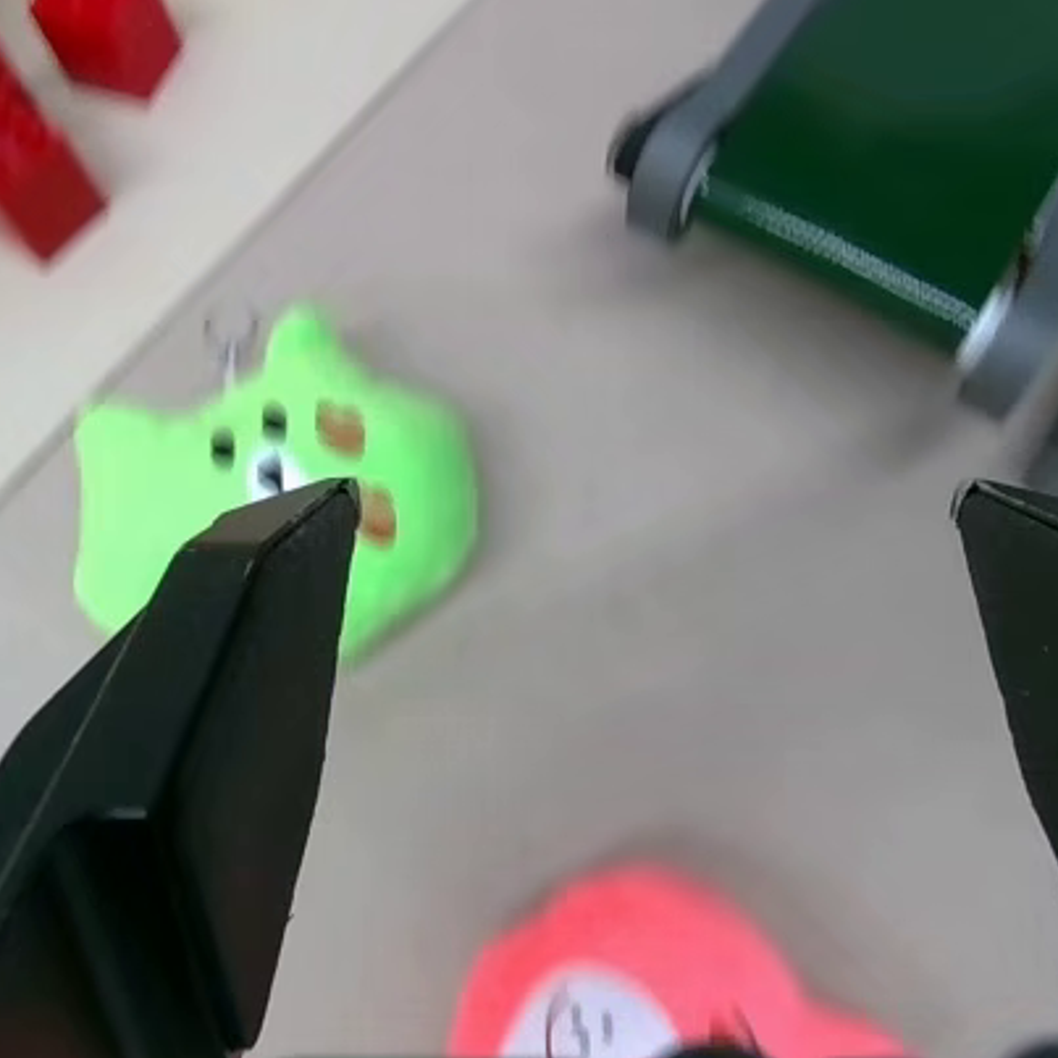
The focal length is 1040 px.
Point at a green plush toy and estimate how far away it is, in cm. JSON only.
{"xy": [313, 418], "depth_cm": 25.6}
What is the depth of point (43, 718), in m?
0.07
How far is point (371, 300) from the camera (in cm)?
32.4
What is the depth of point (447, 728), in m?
0.27
